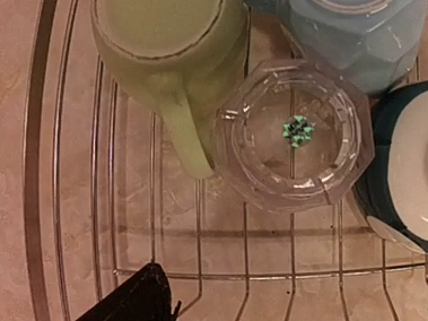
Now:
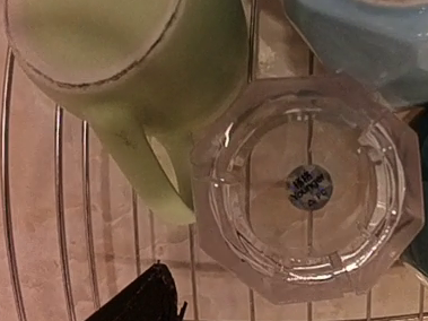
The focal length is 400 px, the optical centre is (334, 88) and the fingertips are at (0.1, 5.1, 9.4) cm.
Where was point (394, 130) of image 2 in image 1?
[353, 96]
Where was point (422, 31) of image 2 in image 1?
[369, 27]
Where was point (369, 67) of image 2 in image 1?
[336, 54]
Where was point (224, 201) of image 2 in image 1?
[242, 138]
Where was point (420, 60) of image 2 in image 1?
[369, 48]
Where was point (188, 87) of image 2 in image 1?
[216, 68]
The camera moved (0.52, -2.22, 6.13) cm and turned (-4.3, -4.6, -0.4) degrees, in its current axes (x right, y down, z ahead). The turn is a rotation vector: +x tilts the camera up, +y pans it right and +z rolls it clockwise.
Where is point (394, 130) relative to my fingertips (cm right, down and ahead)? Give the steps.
In image 1: (353, 96)
Lens distortion: small
With the camera's turn undone = (353, 96) rotated by (4.3, 4.6, 0.4) degrees = (385, 66)
Shift in y = 66 − 130 = -64 px
Pixels from centre = 66 − 88 = -22 px
Depth = (focal length × move down − pixels from centre × move ahead) ÷ shift = (400 × (-2.22) − (-22) × 6.13) ÷ (-64) = (-888 − (-134.86)) ÷ (-64) = -753.14 ÷ (-64) = 11.8 cm
Right of the camera = (x − centre x) × depth ÷ focal length = (394 − 334) × 11.8 ÷ 400 = 1.8 cm
Down from the camera = (y − centre y) × depth ÷ focal length = (130 − 88) × 11.8 ÷ 400 = 1.2 cm
Offset = (right, down, depth) − fingertips = (1.8, 1.2, 11.8) − (0.1, 5.1, 9.4) = (1.7, -3.9, 2.4) cm
Would the fingertips close on that exact spot? no
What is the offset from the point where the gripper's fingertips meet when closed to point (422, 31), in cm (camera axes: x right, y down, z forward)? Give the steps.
In image 1: (369, 27)
Lens distortion: small
With the camera's turn undone = (369, 27) rotated by (4.3, 4.6, 0.4) degrees = (403, -5)
Shift in y = -5 − 31 = -36 px
Pixels from centre = -5 − 88 = -93 px
Depth = (focal length × move down − pixels from centre × move ahead) ÷ shift = (400 × (-2.22) − (-93) × 6.13) ÷ (-36) = (-888 − (-570.09)) ÷ (-36) = -317.91 ÷ (-36) = 8.8 cm
Right of the camera = (x − centre x) × depth ÷ focal length = (422 − 334) × 8.8 ÷ 400 = 1.9 cm
Down from the camera = (y − centre y) × depth ÷ focal length = (31 − 88) × 8.8 ÷ 400 = -1.3 cm
Offset = (right, down, depth) − fingertips = (1.9, -1.3, 8.8) − (0.1, 5.1, 9.4) = (1.8, -6.4, -0.6) cm
Would the fingertips close on that exact spot? no
